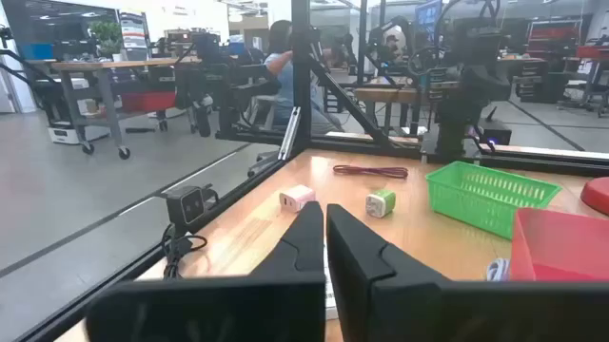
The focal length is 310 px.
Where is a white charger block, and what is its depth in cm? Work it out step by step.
Position in the image: (295, 198)
Edge pixels: (280, 205), (313, 192)
Span in the image = sqrt((313 - 280)^2 + (205 - 192)^2) = 35 px
True span: about 5.7 cm
Depth = focal length * true span / span in the image = 310 * 5.7 / 35 = 50.5 cm
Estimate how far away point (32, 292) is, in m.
1.50
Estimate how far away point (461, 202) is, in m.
0.44
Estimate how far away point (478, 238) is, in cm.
41.7
